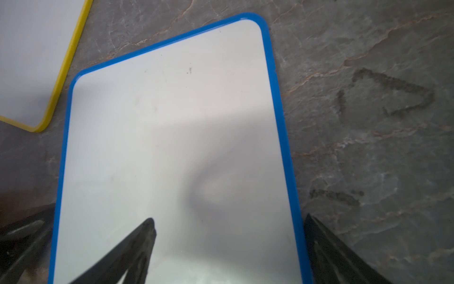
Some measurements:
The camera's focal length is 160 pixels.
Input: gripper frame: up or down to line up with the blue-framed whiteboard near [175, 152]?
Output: up
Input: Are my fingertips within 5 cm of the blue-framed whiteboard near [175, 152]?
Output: no
